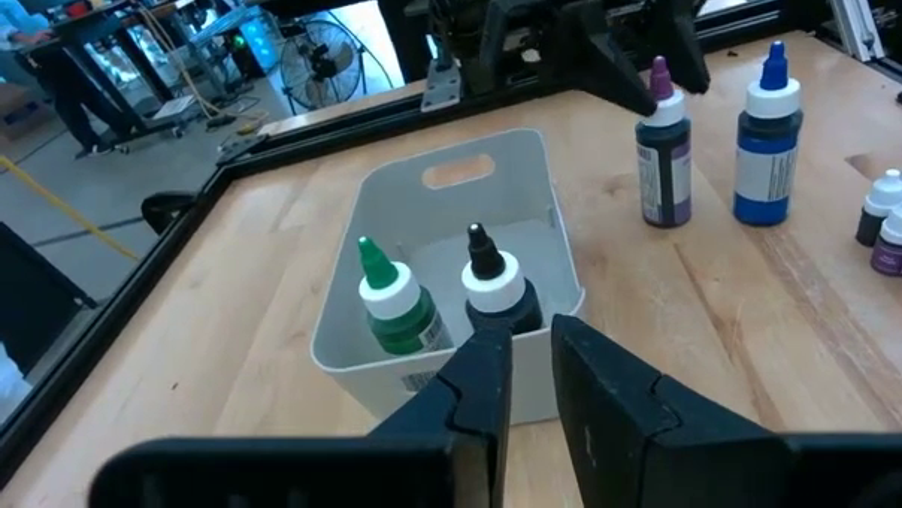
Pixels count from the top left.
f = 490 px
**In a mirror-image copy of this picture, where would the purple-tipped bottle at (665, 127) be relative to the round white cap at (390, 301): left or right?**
left

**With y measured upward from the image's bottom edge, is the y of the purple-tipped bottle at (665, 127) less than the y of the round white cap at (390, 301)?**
no

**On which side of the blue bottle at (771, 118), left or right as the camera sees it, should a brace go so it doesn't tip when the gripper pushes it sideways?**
right

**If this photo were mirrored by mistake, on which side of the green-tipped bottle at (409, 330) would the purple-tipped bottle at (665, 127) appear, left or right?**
left

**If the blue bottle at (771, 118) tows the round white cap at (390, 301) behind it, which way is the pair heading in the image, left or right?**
right

